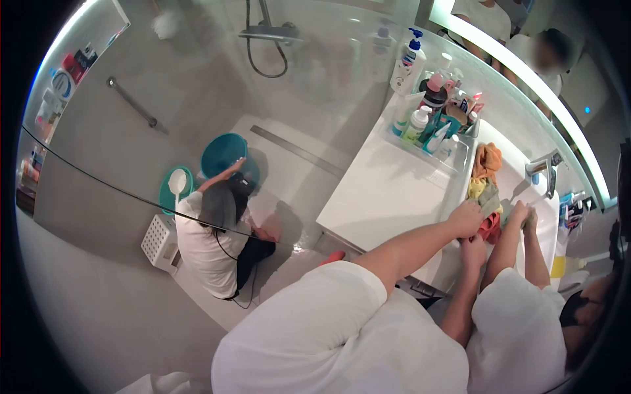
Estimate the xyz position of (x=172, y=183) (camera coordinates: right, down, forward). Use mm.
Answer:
(-1104, -41, 1148)

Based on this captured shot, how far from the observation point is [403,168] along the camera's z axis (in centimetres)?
56.2

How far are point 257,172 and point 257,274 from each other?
74.5 centimetres

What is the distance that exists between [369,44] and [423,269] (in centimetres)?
70.7

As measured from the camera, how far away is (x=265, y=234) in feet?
3.13

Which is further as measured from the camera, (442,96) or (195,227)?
(195,227)

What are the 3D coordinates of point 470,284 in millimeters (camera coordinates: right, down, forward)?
(324, 213, 327)

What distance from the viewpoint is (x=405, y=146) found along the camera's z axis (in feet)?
1.80

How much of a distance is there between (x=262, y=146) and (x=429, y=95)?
134.0cm

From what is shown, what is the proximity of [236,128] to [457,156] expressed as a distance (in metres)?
1.71

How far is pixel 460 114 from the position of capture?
50.8 cm

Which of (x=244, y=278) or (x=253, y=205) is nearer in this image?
(x=244, y=278)

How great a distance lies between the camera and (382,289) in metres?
0.22

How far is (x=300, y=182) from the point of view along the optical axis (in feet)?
4.71

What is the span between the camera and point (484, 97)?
477 mm

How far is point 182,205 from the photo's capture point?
71.4 centimetres

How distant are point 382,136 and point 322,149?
94.6cm

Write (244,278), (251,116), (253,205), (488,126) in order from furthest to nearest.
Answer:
(251,116)
(253,205)
(244,278)
(488,126)

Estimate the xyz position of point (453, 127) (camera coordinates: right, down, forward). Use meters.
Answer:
(0.359, -0.174, 0.466)

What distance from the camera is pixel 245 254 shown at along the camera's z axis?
91.3 cm

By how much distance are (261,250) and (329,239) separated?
0.44m

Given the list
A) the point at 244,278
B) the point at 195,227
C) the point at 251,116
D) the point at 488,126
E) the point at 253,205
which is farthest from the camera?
the point at 251,116
